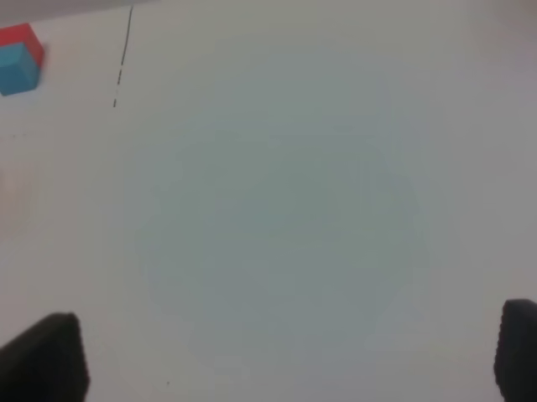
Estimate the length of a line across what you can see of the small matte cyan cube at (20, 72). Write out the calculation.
Real size: about 5.7 cm
Endpoints: (20, 43), (20, 92)
Apparent size = 92 - 43 = 49 px
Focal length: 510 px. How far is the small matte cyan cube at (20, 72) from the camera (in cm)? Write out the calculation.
Distance = focal length * real size / apparent size = 510 * 5.7 / 49 = 59.3 cm
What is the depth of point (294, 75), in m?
0.571
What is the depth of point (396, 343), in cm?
37.0
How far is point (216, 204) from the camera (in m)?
0.470
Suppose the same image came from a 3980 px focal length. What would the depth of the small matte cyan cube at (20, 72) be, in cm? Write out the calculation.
Distance = focal length * real size / apparent size = 3980 * 5.7 / 49 = 463.0 cm
